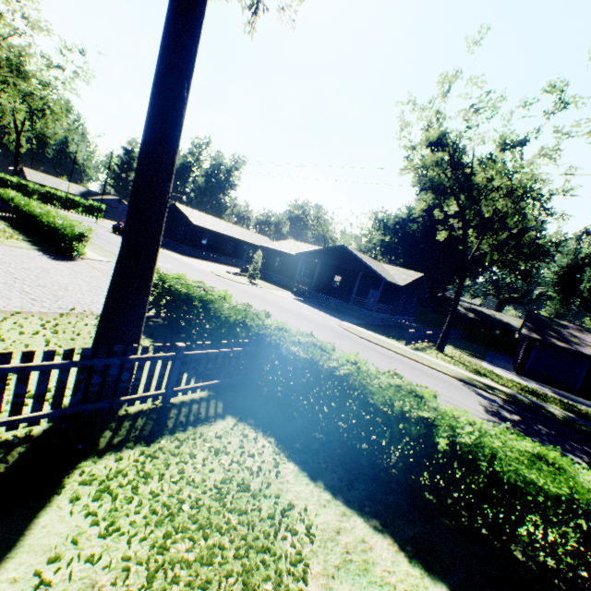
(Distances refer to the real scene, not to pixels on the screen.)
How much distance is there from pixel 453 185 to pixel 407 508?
20792 millimetres

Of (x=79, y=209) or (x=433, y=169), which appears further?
(x=79, y=209)

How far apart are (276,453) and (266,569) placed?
2.07m

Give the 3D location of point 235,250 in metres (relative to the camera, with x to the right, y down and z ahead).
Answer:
(-10.24, -7.58, 50.03)

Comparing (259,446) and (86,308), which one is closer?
(259,446)

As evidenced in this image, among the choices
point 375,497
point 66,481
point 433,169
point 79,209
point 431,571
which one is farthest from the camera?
point 79,209

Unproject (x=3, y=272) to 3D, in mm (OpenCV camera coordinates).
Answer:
(-10725, -830, 10844)

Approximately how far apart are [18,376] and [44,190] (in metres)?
68.2

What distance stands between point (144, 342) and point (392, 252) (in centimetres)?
5241

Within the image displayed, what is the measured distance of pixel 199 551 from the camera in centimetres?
342

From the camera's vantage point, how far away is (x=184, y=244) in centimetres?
4356

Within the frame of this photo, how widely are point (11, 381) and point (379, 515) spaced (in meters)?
6.78

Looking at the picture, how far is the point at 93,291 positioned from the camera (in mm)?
11984

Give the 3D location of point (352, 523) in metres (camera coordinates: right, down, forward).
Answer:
(0.87, 3.48, 4.52)

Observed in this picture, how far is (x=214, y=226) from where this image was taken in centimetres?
4606

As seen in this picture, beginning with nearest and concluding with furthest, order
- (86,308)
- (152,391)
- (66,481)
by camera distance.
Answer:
(66,481) < (152,391) < (86,308)

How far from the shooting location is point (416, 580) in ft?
12.9

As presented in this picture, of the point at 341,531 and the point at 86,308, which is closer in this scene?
the point at 341,531

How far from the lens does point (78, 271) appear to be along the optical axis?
46.9 feet

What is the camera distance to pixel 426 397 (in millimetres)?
5812

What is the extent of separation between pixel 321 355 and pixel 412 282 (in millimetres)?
31543

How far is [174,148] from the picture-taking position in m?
5.01

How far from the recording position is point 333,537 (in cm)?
417
